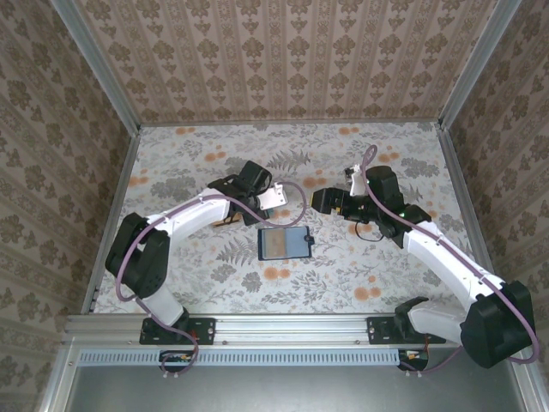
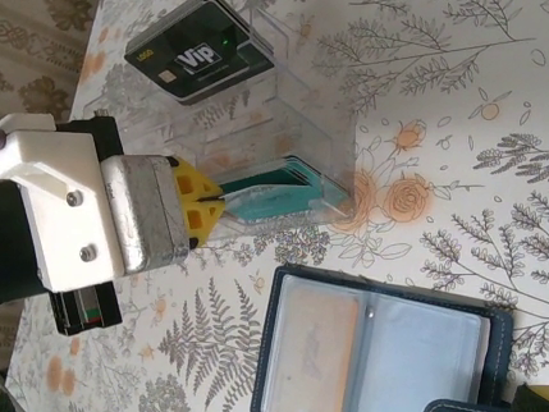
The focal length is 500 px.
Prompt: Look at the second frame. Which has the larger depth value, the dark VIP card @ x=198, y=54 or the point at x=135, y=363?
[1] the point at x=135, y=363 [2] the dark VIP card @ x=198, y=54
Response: [1]

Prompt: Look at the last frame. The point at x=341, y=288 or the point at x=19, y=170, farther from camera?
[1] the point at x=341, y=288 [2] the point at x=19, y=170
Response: [1]

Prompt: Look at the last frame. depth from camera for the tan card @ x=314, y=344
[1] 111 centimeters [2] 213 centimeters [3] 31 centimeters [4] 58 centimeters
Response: [3]

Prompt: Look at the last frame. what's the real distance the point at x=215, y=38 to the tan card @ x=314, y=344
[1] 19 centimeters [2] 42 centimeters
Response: [1]

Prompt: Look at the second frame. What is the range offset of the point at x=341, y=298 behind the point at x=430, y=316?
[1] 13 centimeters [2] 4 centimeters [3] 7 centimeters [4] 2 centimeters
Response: [2]

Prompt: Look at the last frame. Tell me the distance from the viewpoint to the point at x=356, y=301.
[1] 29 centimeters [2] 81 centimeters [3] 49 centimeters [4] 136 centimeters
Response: [1]

